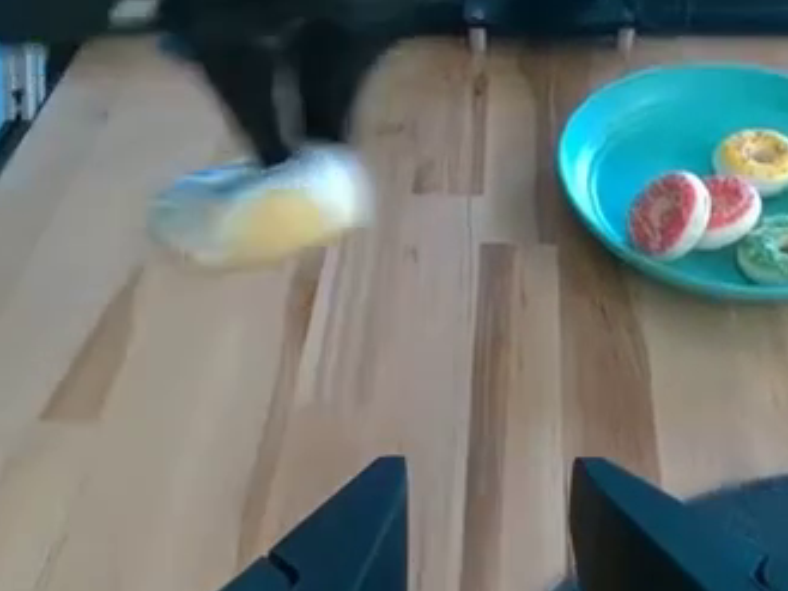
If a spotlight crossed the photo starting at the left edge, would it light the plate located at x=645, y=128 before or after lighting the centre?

after

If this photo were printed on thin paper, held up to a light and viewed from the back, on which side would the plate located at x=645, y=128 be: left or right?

left

